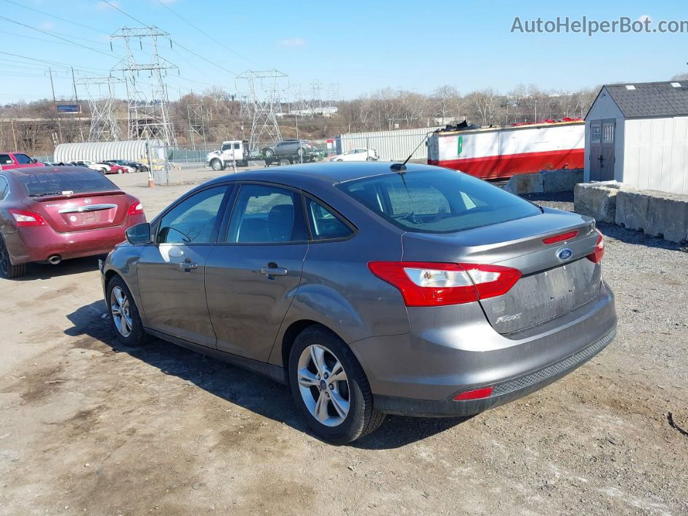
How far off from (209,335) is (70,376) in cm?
158

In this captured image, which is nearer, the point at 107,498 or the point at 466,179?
the point at 107,498

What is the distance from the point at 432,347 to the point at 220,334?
1.97 m

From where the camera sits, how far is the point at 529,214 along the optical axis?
4.02m

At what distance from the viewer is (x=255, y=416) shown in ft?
14.2

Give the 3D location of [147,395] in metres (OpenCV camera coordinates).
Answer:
(-1.54, 1.08, 4.84)

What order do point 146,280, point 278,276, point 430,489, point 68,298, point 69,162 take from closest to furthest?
1. point 430,489
2. point 278,276
3. point 146,280
4. point 68,298
5. point 69,162

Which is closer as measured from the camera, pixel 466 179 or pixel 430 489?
pixel 430 489

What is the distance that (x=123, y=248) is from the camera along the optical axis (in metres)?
5.90

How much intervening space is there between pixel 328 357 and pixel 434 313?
0.87 metres

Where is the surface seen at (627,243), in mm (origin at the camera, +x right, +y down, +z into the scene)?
(4519, -237, 9752)

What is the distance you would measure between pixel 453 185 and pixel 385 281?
1.37 meters

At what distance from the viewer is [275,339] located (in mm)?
4055

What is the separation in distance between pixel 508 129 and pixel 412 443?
2491cm

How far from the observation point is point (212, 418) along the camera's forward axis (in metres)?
4.32

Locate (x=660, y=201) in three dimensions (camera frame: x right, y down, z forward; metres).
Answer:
(5.03, -0.89, 9.70)

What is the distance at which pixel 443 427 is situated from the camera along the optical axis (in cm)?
395

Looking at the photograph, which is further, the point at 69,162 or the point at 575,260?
the point at 69,162

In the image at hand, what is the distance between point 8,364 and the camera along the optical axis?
5.84m

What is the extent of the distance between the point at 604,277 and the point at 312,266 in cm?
514

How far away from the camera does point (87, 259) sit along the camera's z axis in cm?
1103

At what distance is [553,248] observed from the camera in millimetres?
3496

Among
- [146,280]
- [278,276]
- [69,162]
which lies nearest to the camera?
[278,276]
